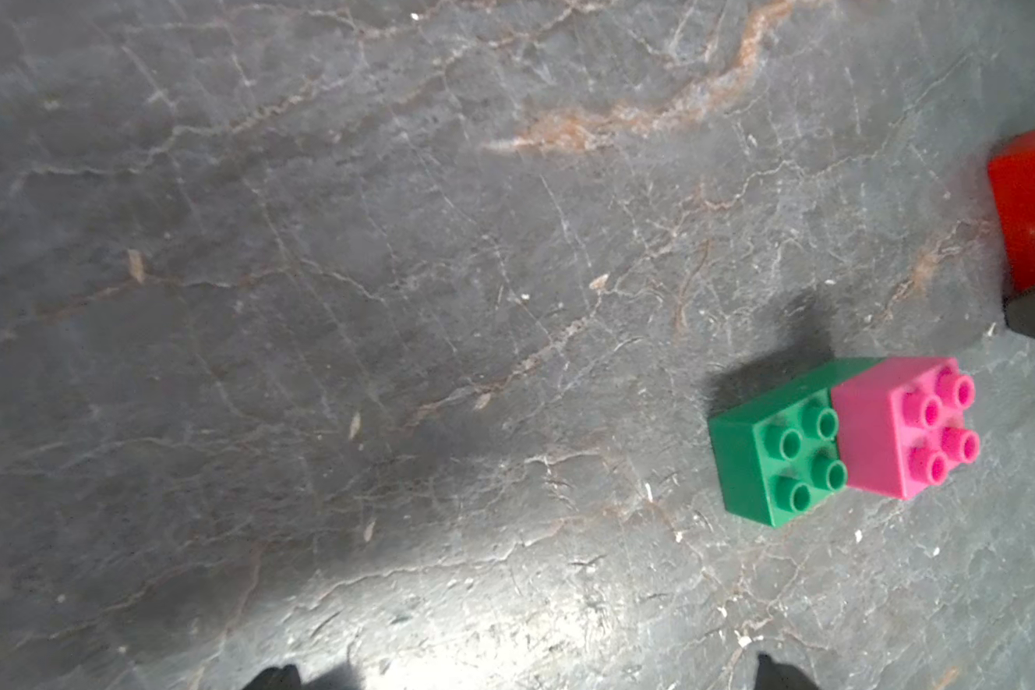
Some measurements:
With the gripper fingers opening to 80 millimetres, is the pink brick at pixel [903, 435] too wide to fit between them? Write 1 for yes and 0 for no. 0
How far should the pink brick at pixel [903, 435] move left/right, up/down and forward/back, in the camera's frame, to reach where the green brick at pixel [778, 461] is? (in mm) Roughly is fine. 33 millimetres left, 8 millimetres down and 5 millimetres forward
